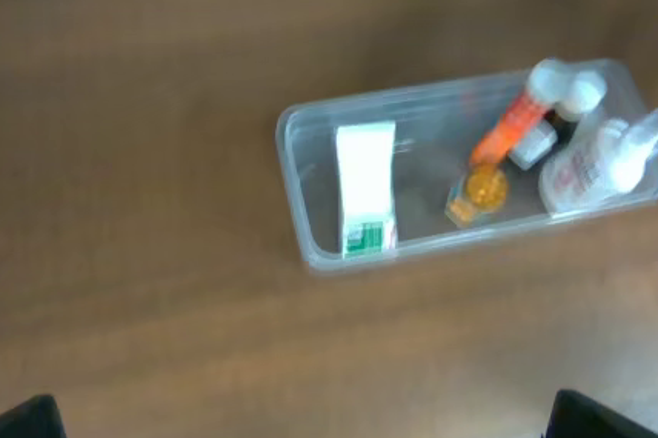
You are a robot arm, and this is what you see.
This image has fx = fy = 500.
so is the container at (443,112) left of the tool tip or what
Nope
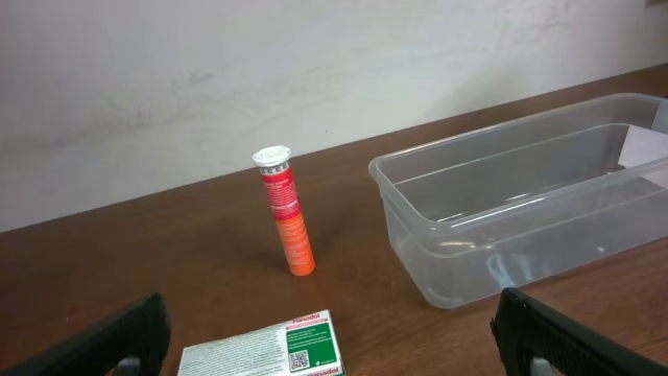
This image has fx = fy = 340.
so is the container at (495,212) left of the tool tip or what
Nope
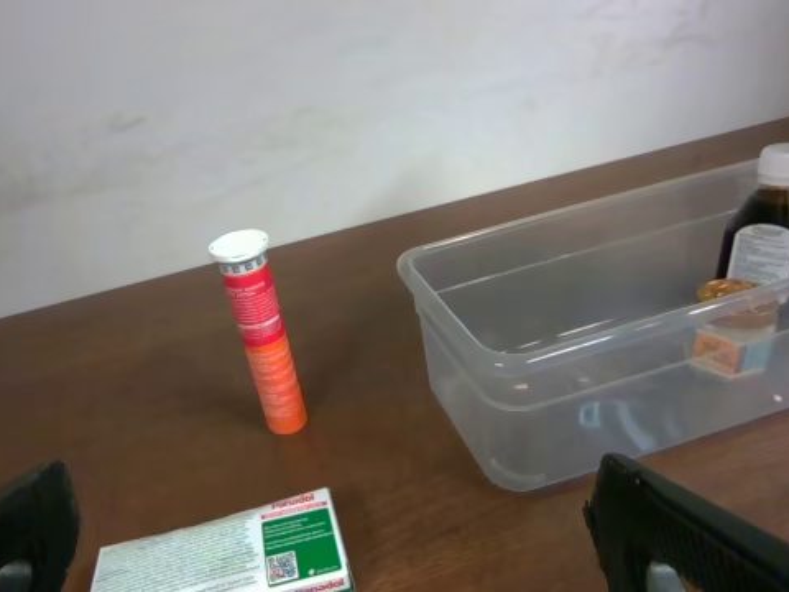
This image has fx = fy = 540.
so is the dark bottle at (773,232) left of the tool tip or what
Nope
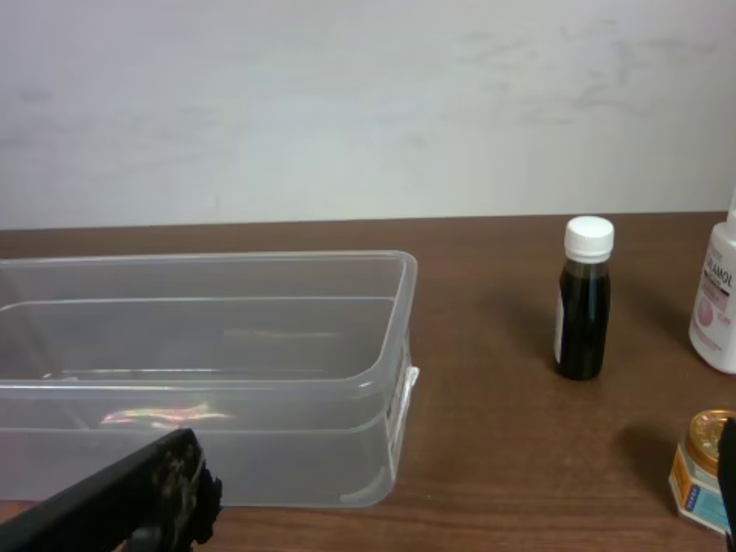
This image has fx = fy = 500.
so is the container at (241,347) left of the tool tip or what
Yep
